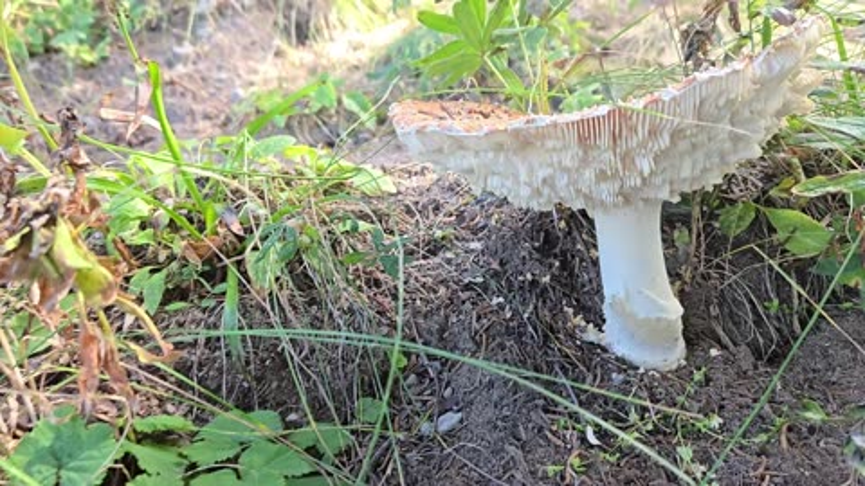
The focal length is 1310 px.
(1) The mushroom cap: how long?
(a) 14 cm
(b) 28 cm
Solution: a
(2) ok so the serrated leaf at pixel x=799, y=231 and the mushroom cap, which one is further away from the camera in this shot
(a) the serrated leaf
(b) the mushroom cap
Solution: a
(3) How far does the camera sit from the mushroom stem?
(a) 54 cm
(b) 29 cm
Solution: a
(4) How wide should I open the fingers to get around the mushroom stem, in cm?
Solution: 3 cm
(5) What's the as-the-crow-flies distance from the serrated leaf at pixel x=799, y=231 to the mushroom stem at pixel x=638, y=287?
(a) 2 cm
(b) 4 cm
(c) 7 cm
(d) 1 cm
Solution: c
